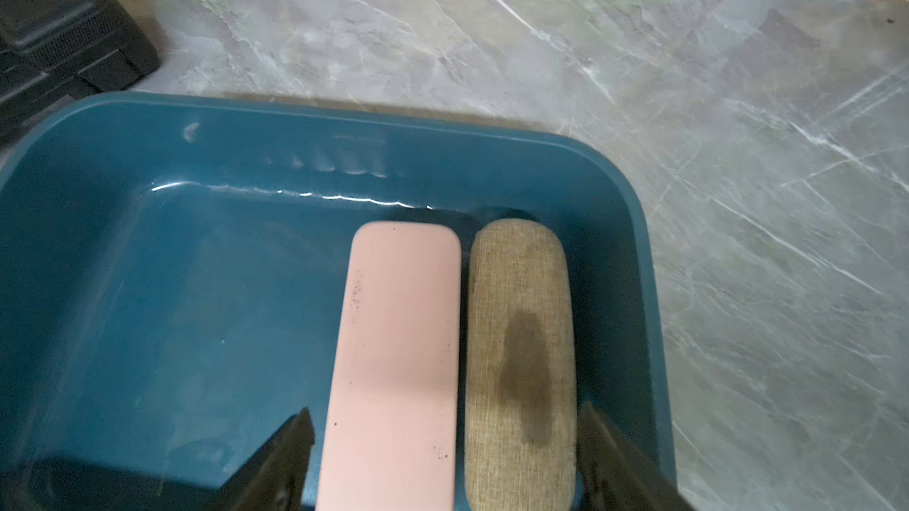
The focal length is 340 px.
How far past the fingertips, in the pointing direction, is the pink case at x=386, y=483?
3.9 cm.
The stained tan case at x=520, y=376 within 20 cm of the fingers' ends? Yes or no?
Yes.
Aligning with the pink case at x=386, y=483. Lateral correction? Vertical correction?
Left: 2.6 cm; down: 9.1 cm.
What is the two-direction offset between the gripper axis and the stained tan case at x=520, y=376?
Right: 4.4 cm; down: 5.5 cm.
